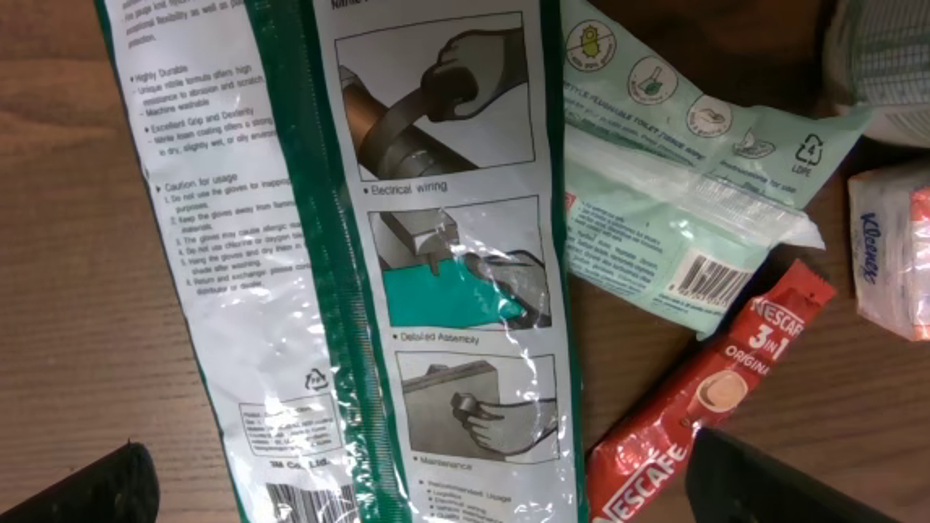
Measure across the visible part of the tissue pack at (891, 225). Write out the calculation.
Physical size ≈ 5.3 cm
Endpoints: (891, 168), (891, 330)
Size in pixels = 330 - 168 = 162 px
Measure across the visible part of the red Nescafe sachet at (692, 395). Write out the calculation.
Physical size ≈ 2.3 cm
Endpoints: (672, 373), (716, 421)
Size in pixels = √((716 - 672)² + (421 - 373)²) = 65 px
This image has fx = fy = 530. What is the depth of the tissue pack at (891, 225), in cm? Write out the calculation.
Distance from the camera = focal length · physical size / size in pixels = 530 · 5.3 / 162 = 17.3 cm
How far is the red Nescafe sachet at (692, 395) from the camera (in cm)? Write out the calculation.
Distance from the camera = focal length · physical size / size in pixels = 530 · 2.3 / 65 = 18.8 cm
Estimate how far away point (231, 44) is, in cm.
14.9
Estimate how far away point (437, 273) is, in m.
0.157
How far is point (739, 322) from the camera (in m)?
0.179
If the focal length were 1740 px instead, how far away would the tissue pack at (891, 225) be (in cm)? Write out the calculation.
Distance from the camera = focal length · physical size / size in pixels = 1740 · 5.3 / 162 = 56.9 cm
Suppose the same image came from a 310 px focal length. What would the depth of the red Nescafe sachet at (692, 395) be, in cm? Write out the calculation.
Distance from the camera = focal length · physical size / size in pixels = 310 · 2.3 / 65 = 11.0 cm
